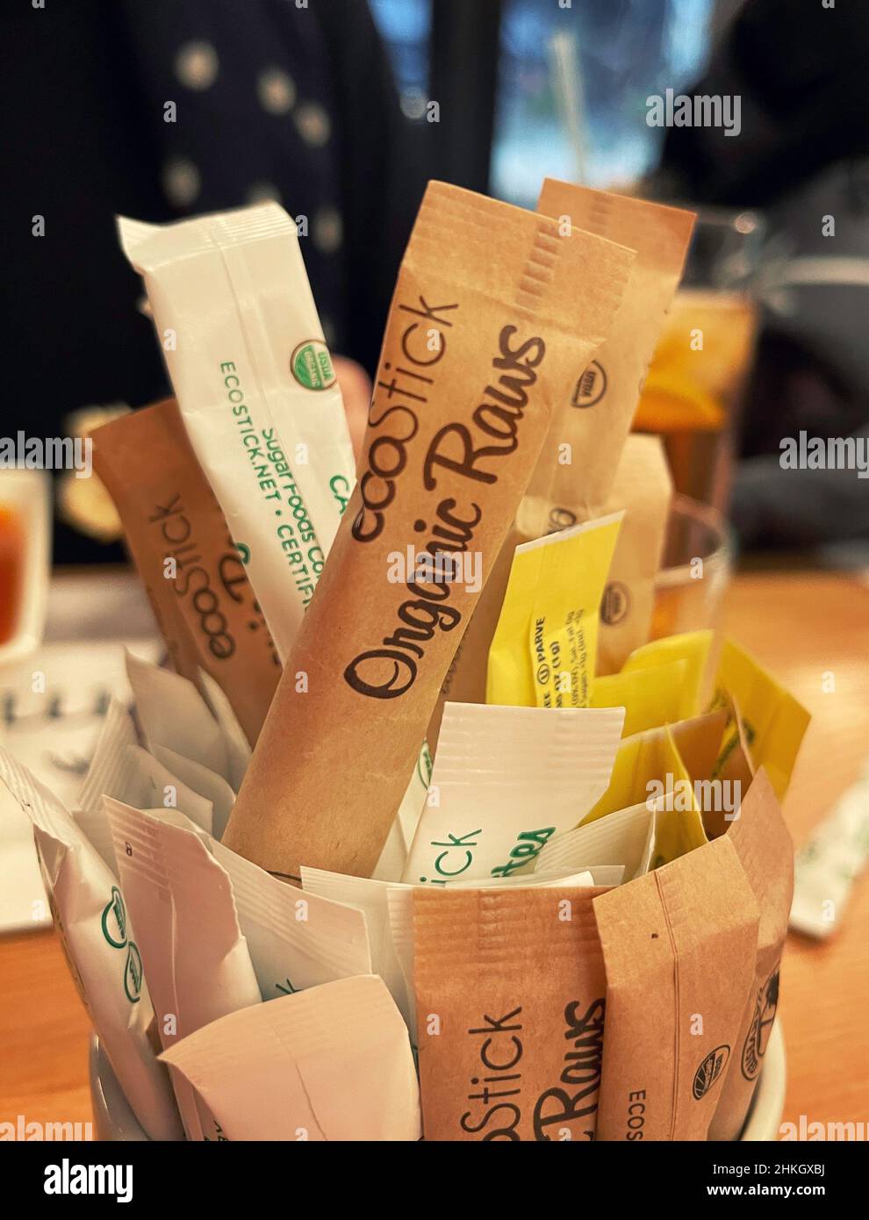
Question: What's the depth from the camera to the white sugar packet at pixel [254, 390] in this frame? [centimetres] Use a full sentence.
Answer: Seen from the camera, the white sugar packet at pixel [254, 390] lies at a depth of 23.2 centimeters.

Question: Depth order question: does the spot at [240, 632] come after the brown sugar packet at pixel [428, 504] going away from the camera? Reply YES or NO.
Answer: YES

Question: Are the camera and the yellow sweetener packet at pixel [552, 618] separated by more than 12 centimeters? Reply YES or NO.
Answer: YES

